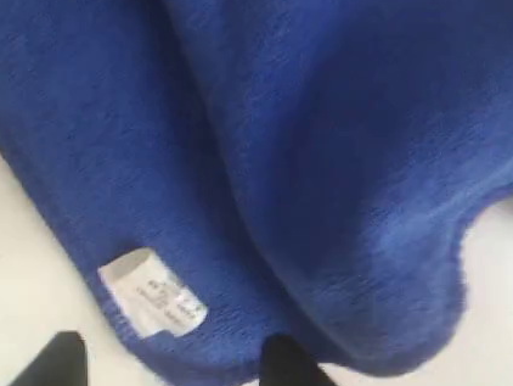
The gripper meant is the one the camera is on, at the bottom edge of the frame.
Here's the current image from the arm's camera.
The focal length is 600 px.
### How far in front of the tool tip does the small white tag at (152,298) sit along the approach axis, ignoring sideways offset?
approximately 4.5 centimetres

